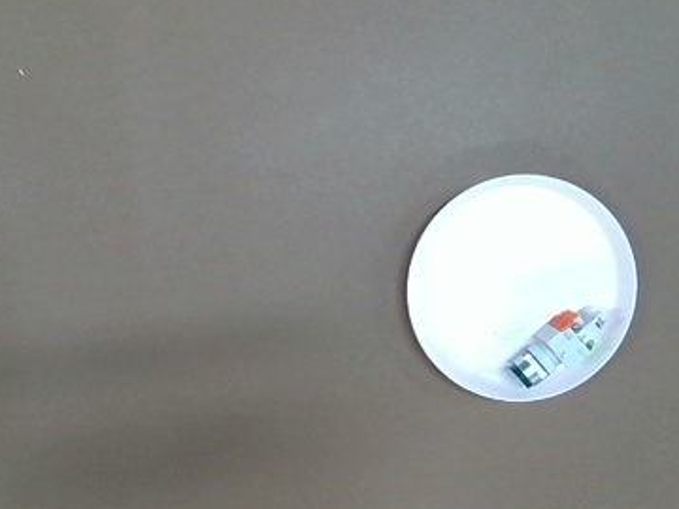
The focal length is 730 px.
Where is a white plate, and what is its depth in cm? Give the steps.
Location: (521, 249)
Edges: (408, 288), (636, 288)
Apparent size = 636 - 408 = 228 px
True size ≈ 18.4 cm
Depth = focal length × true size / apparent size = 730 × 18.4 / 228 = 58.9 cm
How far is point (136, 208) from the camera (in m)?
0.608
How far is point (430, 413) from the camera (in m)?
0.619
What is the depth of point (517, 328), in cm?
60.2
